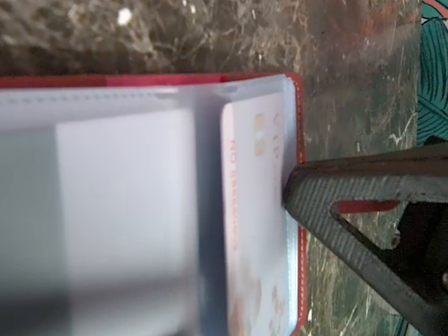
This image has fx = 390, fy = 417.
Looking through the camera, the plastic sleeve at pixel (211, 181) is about 0.099 metres away.
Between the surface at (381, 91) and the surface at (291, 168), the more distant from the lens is the surface at (381, 91).
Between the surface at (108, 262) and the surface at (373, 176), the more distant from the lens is the surface at (373, 176).
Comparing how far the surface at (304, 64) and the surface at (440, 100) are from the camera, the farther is the surface at (440, 100).
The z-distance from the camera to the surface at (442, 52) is 0.565 metres.
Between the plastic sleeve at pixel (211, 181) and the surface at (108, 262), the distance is 0.033 metres.
